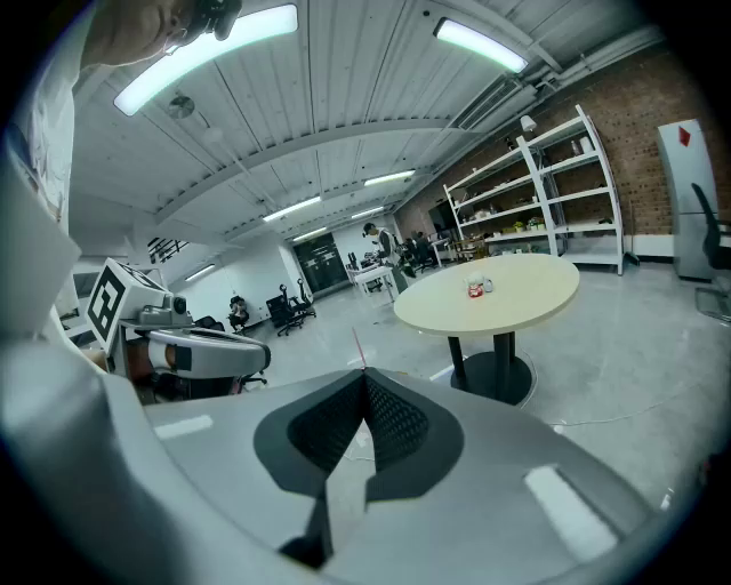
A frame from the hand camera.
### Find the distance between the spot at pixel (243, 185) and the camera. Roughly is fine.
2.2 m

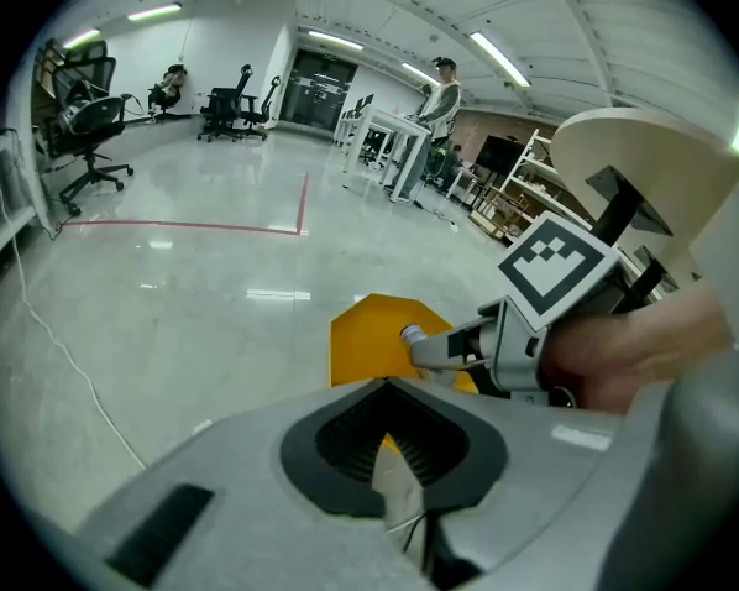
### Find the distance between the spot at pixel (265, 297) and the camera. Roughly is fine.
0.5 m

